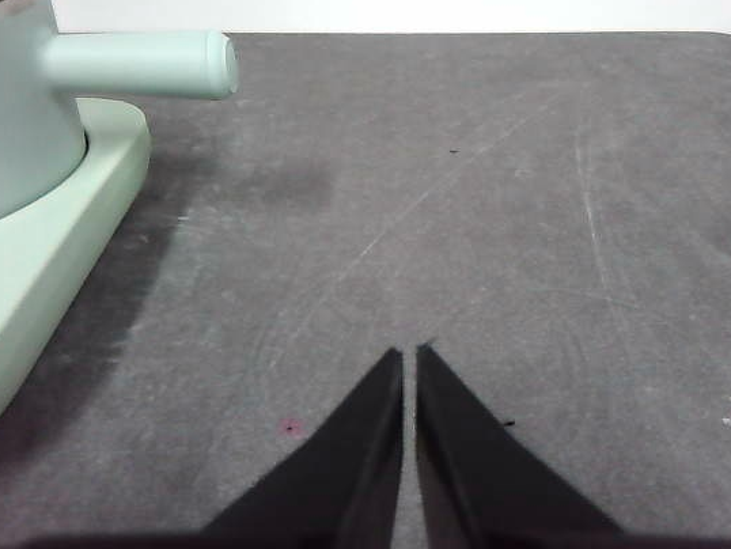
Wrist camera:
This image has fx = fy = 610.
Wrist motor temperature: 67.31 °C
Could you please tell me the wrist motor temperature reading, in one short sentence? The wrist motor temperature is 67.31 °C.
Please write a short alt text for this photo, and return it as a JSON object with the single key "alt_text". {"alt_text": "A view past dark gripper fingers of a scuffed grey surface, with part of a pale green object at the left."}
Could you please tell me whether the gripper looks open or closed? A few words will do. Nearly or fully closed
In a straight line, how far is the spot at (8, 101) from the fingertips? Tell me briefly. About 234 mm.
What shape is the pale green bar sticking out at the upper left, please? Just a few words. A cylinder with a rounded end
